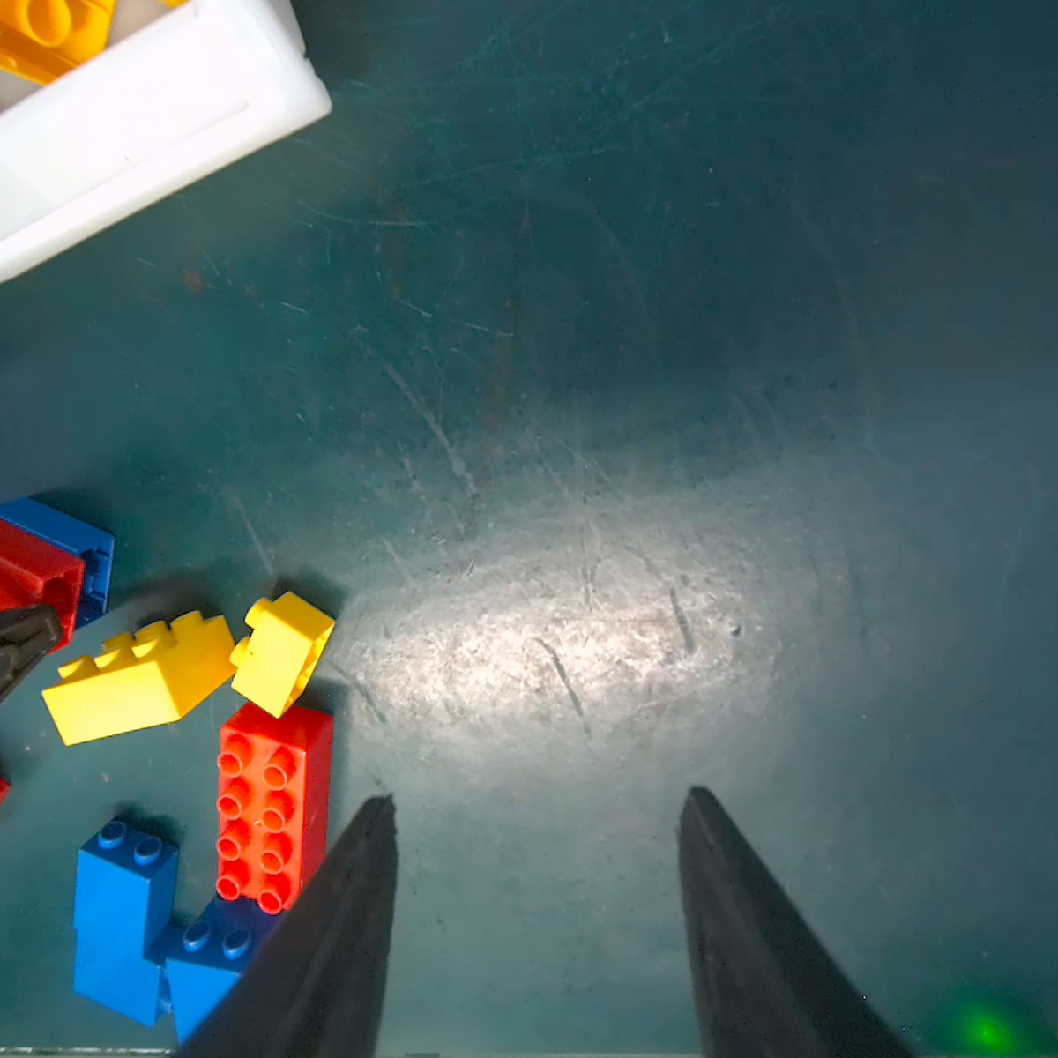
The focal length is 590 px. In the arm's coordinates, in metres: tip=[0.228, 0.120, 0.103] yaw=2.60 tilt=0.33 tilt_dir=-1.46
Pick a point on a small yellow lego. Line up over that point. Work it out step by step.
Small yellow lego: at (130, 689)
Spot straight below the gripper: (576, 601)
Offset right in the picture: about -0.138 m
Offset up in the picture: about -0.026 m
Picture right, in the arm's axes = (cos(yaw), sin(yaw)) = (cos(2.60), sin(2.60)) = (-0.857, 0.516)
Picture up, in the arm's axes = (-sin(yaw), cos(yaw)) = (-0.516, -0.857)
Move = offset right * picture right + offset up * picture up = -0.138 * (-0.857, 0.516) + (-0.026) * (-0.516, -0.857) = (0.132, -0.049) m
New position = tip + move = (0.228, 0.120) + (0.132, -0.049) = (0.360, 0.071) m
Distance to move = sqrt(0.132^2 + (-0.049)^2) = 0.141 m
Lined up before moving (within 0.02 m)? 0.141 >= 0.02, so no
